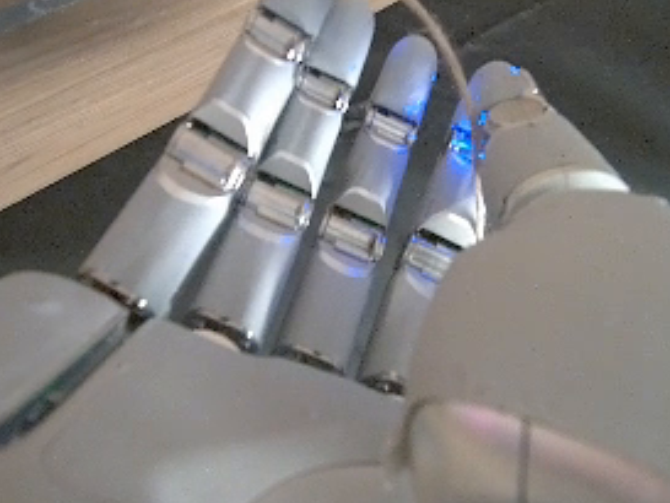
The distance between the lens and the spot at 119,101 is 0.399 meters.
The z-distance from the camera to the spot at 636,133 is 0.665 meters.
In this image, the depth of the spot at 629,175 is roughly 0.650 meters.
